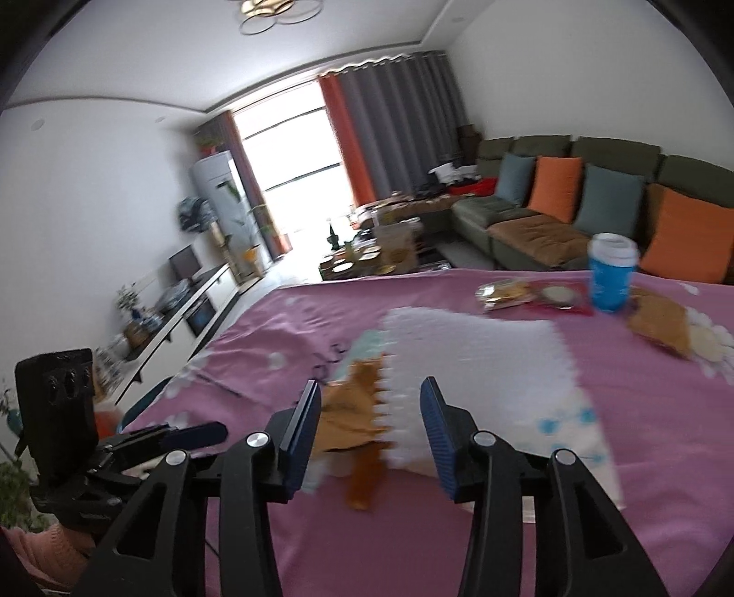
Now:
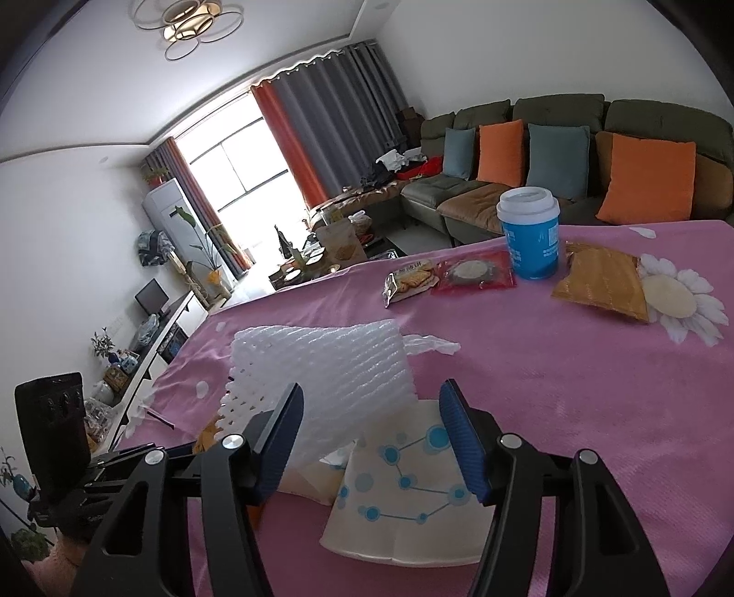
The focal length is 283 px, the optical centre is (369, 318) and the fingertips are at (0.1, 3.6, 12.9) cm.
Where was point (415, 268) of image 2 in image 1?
[511, 283]
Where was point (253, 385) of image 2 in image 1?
[420, 361]
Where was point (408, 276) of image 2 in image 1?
[507, 289]
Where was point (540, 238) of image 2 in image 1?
[620, 279]
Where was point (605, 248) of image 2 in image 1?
[662, 296]
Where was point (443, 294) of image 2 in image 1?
[537, 311]
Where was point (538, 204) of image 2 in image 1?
[624, 251]
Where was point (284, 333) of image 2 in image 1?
[450, 318]
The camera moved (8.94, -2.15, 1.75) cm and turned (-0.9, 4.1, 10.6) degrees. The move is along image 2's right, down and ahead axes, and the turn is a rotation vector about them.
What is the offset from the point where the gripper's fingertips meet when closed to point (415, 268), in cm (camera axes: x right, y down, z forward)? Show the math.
Same point in image 1: (511, 283)
Lens distortion: too large to triangulate
Estimated depth ≈ 30.5 cm
Right of the camera ≈ 5.1 cm
Down from the camera ≈ -5.5 cm
Offset = (right, down, depth) - fingertips = (5.1, -5.5, 30.5) - (0.1, 3.6, 12.9) = (5.0, -9.1, 17.6) cm
If I closed now, would that point be between the fingertips? no
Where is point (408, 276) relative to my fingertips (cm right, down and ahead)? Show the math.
Same point in image 1: (507, 289)
Lens distortion: too large to triangulate
Estimated depth ≈ 29.7 cm
Right of the camera = (x - centre x) · depth / focal length = (408 - 369) · 29.7 / 283 = 4.1 cm
Down from the camera = (y - centre y) · depth / focal length = (276 - 318) · 29.7 / 283 = -4.4 cm
Offset = (right, down, depth) - fingertips = (4.1, -4.4, 29.7) - (0.1, 3.6, 12.9) = (4.0, -8.0, 16.8) cm
If I closed now, would that point be between the fingertips? no
